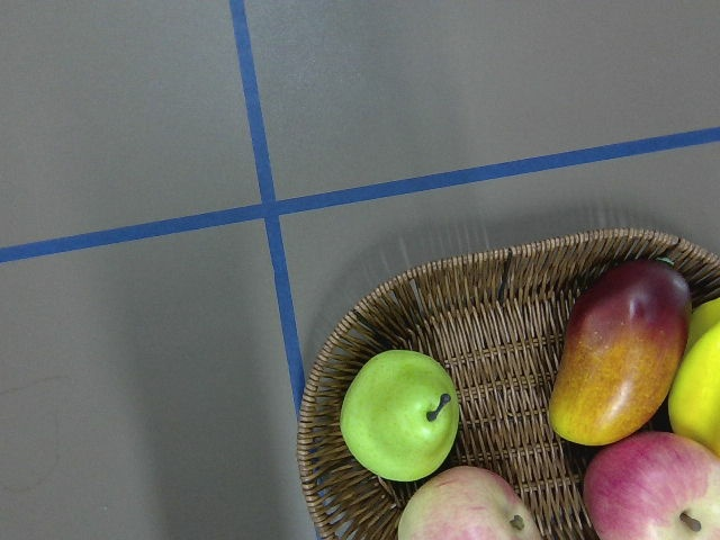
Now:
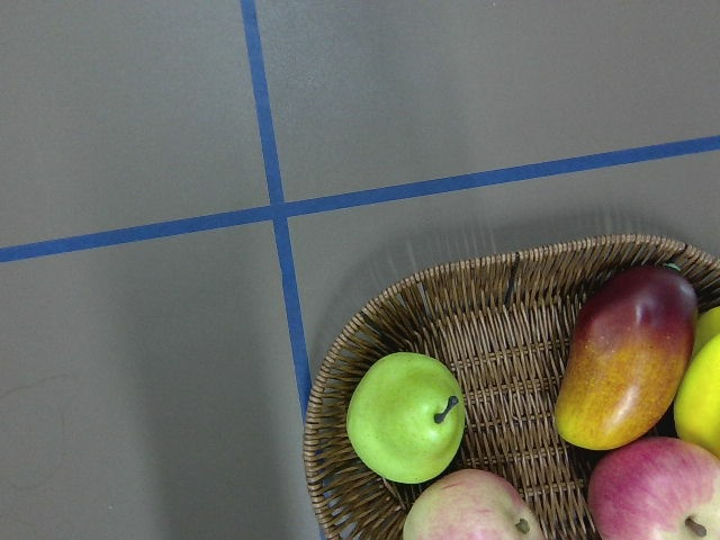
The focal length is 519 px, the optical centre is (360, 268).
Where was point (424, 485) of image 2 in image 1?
[419, 483]
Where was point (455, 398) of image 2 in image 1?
[447, 396]
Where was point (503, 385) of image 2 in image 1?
[497, 381]
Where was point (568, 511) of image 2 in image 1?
[564, 506]
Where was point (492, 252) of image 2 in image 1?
[484, 248]
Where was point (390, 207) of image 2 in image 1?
[383, 204]
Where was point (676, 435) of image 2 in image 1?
[670, 430]
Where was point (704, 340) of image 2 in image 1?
[698, 334]
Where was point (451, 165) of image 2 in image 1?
[443, 161]
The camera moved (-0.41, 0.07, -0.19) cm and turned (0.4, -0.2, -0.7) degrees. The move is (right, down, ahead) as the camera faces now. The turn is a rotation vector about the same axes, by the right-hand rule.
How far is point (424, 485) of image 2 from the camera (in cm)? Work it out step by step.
Same point in image 1: (419, 483)
Lens distortion: small
Without the rotation = (419, 483) rotated by (-0.4, 0.2, 0.7) degrees = (418, 488)
Disparity in x = 418 − 424 = -6 px, too small to triangulate
Depth ≈ 34.7 cm
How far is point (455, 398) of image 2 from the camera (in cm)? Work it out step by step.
Same point in image 1: (447, 396)
Lens distortion: small
Without the rotation = (447, 396) rotated by (-0.4, 0.2, 0.7) degrees = (447, 401)
Disparity in x = 447 − 455 = -8 px, too small to triangulate
Depth ≈ 25.7 cm
